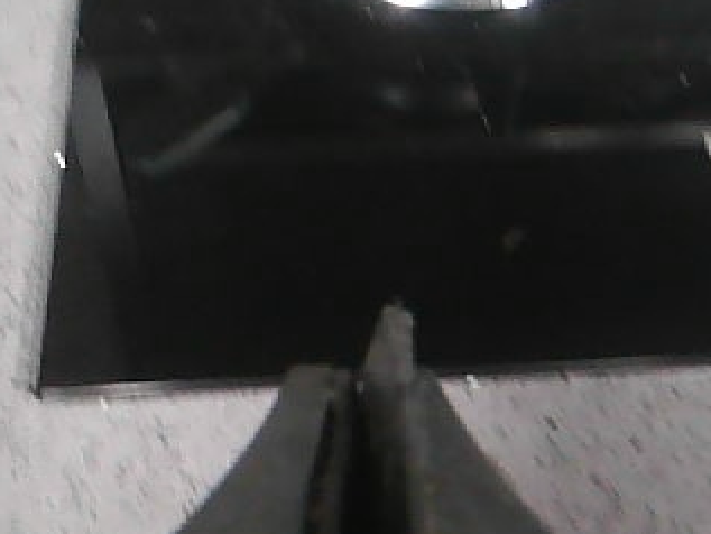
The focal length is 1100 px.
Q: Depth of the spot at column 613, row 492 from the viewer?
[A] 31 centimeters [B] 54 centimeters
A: [A] 31 centimeters
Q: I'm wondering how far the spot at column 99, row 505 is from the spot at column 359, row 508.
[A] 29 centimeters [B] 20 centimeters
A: [B] 20 centimeters
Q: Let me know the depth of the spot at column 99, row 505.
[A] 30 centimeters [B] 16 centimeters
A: [A] 30 centimeters
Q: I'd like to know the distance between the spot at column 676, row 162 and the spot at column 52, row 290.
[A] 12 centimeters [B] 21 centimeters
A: [B] 21 centimeters
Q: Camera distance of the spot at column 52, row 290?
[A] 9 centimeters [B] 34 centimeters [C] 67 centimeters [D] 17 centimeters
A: [B] 34 centimeters
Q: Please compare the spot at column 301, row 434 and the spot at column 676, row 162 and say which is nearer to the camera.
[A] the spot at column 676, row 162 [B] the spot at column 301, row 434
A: [B] the spot at column 301, row 434
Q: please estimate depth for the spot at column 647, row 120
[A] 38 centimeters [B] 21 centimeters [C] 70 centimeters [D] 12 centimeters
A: [A] 38 centimeters
